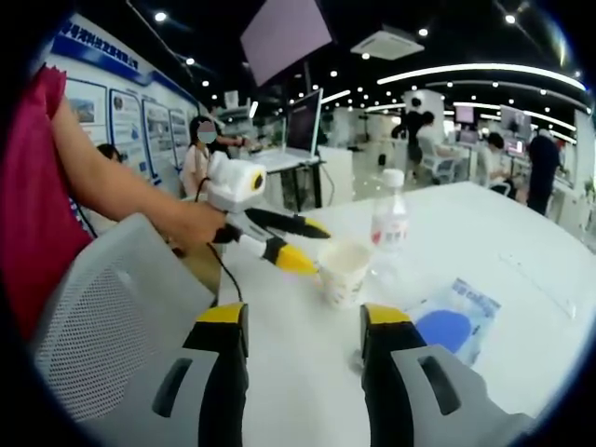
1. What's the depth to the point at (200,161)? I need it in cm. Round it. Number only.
128
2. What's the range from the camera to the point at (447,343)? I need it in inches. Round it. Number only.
6
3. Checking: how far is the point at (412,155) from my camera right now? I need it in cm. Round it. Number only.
309
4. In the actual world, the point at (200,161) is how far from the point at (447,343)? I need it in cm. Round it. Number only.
157
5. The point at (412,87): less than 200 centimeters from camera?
no
